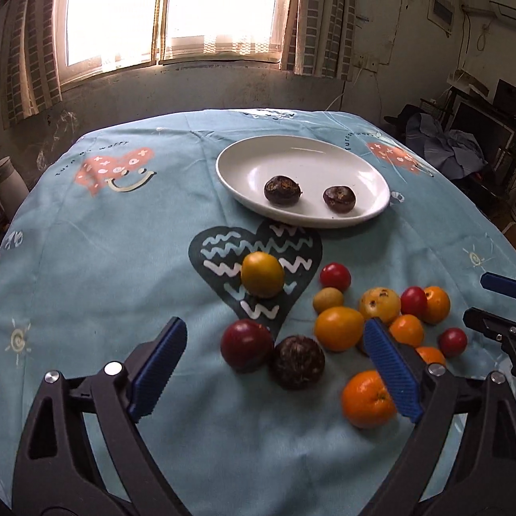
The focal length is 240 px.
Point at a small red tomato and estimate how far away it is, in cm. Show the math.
Pixel: (334, 274)
Edge pixels: (320, 272), (351, 280)
Apparent size = sqrt((351 - 320)^2 + (280 - 272)^2) = 32 px
True size ≈ 3.1 cm
Depth = focal length * true size / apparent size = 240 * 3.1 / 32 = 23.2 cm
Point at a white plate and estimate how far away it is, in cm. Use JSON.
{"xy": [319, 165], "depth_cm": 40.3}
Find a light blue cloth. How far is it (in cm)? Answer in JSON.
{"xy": [94, 267], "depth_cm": 20.5}
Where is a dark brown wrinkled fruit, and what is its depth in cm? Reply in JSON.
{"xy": [297, 362], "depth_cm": 16.1}
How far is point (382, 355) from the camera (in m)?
0.092
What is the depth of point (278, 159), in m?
0.398
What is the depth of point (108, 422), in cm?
4.3
